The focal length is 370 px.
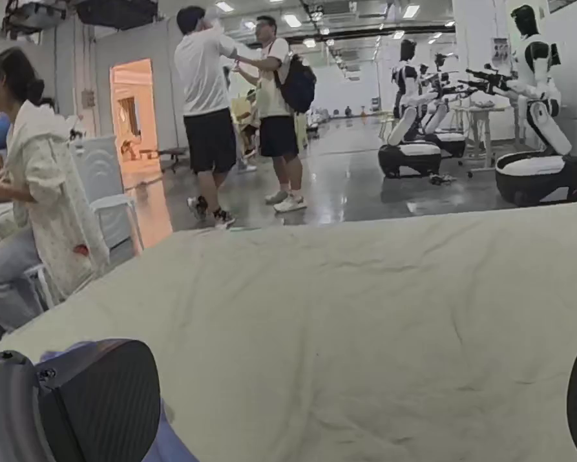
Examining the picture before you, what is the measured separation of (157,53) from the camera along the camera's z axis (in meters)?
6.802

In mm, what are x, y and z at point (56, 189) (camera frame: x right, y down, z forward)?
(-848, -110, 1180)

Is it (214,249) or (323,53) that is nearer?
(214,249)

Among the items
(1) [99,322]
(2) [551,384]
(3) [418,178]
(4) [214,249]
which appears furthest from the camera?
(3) [418,178]

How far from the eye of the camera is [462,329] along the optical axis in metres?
0.522

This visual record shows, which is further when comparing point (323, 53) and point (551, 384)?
point (323, 53)

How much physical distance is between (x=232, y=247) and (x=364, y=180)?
338.4 centimetres

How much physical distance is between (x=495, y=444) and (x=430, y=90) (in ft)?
13.704

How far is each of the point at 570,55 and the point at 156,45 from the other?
7.341 metres

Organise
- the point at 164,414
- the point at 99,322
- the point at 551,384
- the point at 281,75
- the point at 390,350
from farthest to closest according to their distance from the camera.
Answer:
1. the point at 281,75
2. the point at 99,322
3. the point at 390,350
4. the point at 164,414
5. the point at 551,384

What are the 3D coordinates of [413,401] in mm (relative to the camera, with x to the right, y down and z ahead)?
(142, 217, 411)

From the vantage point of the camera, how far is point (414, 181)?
378.3 cm

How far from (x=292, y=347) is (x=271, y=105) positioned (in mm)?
2741

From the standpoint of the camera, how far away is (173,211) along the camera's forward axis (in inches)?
151.95

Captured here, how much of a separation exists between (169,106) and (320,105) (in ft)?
10.837

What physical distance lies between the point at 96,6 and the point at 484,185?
23.033 ft

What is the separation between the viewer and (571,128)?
3.019m

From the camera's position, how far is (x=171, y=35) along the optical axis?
262.07 inches

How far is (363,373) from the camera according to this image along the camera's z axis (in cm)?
48.5

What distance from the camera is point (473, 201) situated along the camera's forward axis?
9.083 feet

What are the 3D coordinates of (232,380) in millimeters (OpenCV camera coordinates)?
(-87, 217, 512)

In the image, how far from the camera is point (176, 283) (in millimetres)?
874

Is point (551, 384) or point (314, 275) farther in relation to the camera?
point (314, 275)
